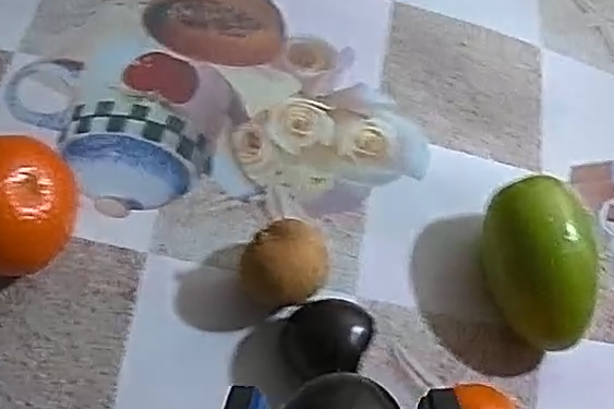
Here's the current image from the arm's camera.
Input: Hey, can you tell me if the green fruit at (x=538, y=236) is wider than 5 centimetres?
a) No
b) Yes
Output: a
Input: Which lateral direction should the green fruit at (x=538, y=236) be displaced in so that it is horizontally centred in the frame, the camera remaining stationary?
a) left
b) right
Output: a
